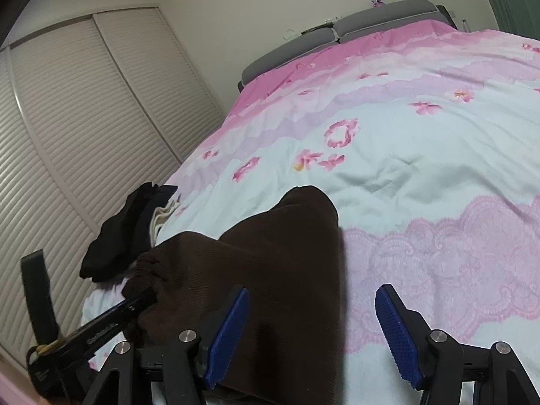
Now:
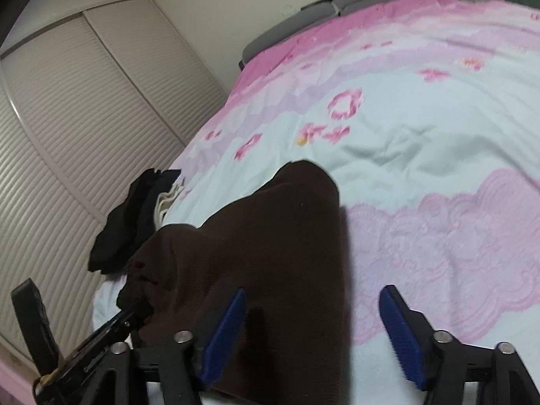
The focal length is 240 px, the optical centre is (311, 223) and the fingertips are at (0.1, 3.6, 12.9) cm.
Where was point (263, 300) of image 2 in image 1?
[265, 305]
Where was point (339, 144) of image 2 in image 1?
[334, 171]
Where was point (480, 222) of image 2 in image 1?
[462, 244]
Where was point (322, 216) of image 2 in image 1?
[325, 235]
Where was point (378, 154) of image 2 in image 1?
[370, 181]
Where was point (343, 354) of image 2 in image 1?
[338, 360]
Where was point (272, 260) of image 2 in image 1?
[274, 274]
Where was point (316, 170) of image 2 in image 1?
[321, 194]
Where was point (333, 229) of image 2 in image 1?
[334, 247]
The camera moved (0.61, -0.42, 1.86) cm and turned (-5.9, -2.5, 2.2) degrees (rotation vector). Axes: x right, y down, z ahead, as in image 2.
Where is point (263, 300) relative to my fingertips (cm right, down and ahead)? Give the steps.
In image 1: (265, 305)
Lens distortion: too large to triangulate
Depth ≈ 14.1 cm
Right of the camera ≈ -3.0 cm
Down from the camera ≈ 4.8 cm
Offset = (right, down, depth) - fingertips = (-3.0, 4.8, 14.1) - (0.1, 3.6, 12.9) = (-3.1, 1.2, 1.2) cm
Would closing now pinch that exact spot? maybe
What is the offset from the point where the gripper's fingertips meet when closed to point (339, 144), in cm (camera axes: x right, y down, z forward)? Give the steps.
In image 1: (334, 171)
Lens distortion: small
Without the rotation = (334, 171) rotated by (5.9, 2.5, -2.2) degrees = (343, 143)
Shift in x = 343 - 339 = 4 px, too small to triangulate
Depth ≈ 28.9 cm
Right of the camera ≈ 3.6 cm
Down from the camera ≈ -9.8 cm
Offset = (right, down, depth) - fingertips = (3.6, -9.8, 28.9) - (0.1, 3.6, 12.9) = (3.5, -13.4, 16.0) cm
Would closing now pinch that exact spot? no
